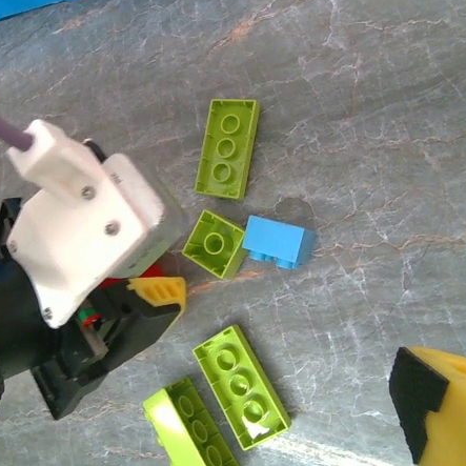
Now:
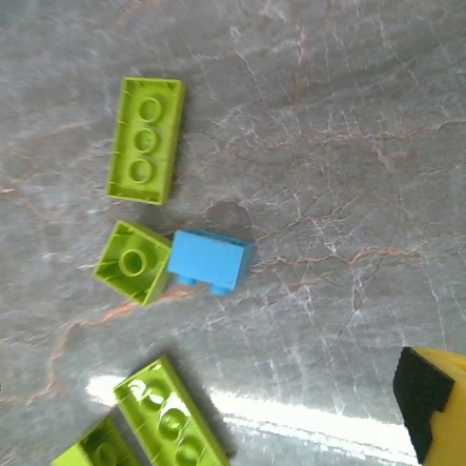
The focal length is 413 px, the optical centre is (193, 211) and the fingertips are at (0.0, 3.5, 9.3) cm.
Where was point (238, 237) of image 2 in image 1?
[302, 227]
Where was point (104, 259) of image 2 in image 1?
[191, 241]
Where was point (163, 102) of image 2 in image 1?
[242, 118]
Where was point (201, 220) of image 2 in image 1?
[271, 213]
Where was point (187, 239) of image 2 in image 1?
[258, 221]
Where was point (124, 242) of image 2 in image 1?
[208, 229]
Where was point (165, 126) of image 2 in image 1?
[243, 137]
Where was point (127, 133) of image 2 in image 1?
[212, 142]
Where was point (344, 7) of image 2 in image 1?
[395, 36]
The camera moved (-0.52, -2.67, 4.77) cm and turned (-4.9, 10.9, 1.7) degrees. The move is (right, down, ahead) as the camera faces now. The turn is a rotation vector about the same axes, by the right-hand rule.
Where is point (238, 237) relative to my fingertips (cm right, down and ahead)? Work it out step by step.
In image 1: (302, 227)
Lens distortion: small
Without the rotation = (302, 227) rotated by (4.9, -10.9, -1.7) degrees = (221, 190)
Parallax in y = 190 − 237 = -47 px
Pixels from centre = 190 − 211 = -21 px
Depth = (focal length × move down − pixels from centre × move ahead) / parallax = (413 × (-2.67) − (-21) × 4.77) / (-47) = (-1102.71 − (-100.17)) / (-47) = -1002.54 / (-47) = 21.3 cm
Right of the camera = (x − centre x) × depth / focal length = (238 − 193) × 21.3 / 413 = 2.3 cm
Down from the camera = (y − centre y) × depth / focal length = (237 − 211) × 21.3 / 413 = 1.3 cm
Offset = (right, down, depth) − fingertips = (2.3, 1.3, 21.3) − (0.0, 3.5, 9.3) = (2.3, -2.2, 12.0) cm
Between the fingers? no
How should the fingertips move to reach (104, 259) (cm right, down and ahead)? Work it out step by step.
In image 1: (191, 241)
Lens distortion: small
Without the rotation = (191, 241) rotated by (4.9, -10.9, -1.7) degrees = (112, 207)
Parallax in y = 207 − 259 = -52 px
Pixels from centre = 207 − 211 = -4 px
Depth = (focal length × move down − pixels from centre × move ahead) / parallax = (413 × (-2.67) − (-4) × 4.77) / (-52) = (-1102.71 − (-19.08)) / (-52) = -1083.63 / (-52) = 20.8 cm
Right of the camera = (x − centre x) × depth / focal length = (104 − 193) × 20.8 / 413 = -4.5 cm
Down from the camera = (y − centre y) × depth / focal length = (259 − 211) × 20.8 / 413 = 2.4 cm
Offset = (right, down, depth) − fingertips = (-4.5, 2.4, 20.8) − (0.0, 3.5, 9.3) = (-4.5, -1.1, 11.5) cm
Between the fingers? no
